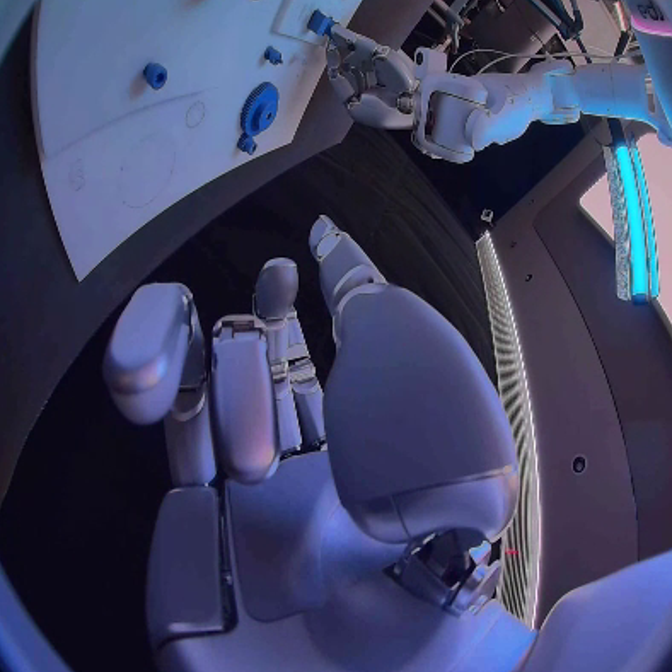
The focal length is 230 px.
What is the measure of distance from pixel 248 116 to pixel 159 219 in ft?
0.458

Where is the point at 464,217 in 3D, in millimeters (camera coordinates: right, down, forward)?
(1675, -1213, 2532)

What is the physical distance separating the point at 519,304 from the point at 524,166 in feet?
5.424

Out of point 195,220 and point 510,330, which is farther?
point 510,330

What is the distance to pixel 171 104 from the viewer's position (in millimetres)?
119

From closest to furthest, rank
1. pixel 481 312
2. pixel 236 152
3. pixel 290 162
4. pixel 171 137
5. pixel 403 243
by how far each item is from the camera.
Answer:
1. pixel 171 137
2. pixel 236 152
3. pixel 290 162
4. pixel 403 243
5. pixel 481 312

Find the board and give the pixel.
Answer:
(128, 130)

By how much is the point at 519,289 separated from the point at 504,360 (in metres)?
0.634

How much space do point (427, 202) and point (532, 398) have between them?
168.9cm

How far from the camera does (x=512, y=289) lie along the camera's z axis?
5.650 feet

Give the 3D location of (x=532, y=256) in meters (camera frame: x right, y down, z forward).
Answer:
(1.892, -0.576, 1.657)

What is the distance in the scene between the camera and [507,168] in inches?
79.20

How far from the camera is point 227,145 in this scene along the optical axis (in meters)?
0.226

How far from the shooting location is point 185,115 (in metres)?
0.139

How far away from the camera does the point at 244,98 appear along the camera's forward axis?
19.0 centimetres

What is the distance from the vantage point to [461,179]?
7.311ft

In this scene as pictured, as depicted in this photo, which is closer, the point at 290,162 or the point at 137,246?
the point at 137,246

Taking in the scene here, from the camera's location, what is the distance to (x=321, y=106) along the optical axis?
14.74 inches
